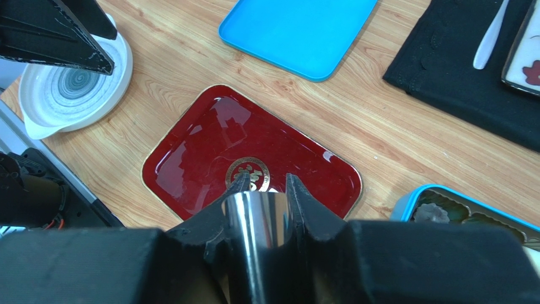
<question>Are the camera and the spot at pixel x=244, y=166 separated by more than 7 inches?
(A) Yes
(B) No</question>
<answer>(A) Yes</answer>
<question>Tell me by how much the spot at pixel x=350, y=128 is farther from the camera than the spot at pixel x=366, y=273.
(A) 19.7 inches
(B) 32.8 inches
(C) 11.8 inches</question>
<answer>(C) 11.8 inches</answer>
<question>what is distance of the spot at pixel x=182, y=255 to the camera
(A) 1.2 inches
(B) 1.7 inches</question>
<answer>(B) 1.7 inches</answer>
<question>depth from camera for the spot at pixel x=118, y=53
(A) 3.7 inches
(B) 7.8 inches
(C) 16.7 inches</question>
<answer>(C) 16.7 inches</answer>
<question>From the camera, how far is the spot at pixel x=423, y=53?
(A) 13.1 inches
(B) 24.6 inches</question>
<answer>(A) 13.1 inches</answer>
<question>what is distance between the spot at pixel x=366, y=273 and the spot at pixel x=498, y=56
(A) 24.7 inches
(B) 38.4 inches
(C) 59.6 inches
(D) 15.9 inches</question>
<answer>(D) 15.9 inches</answer>
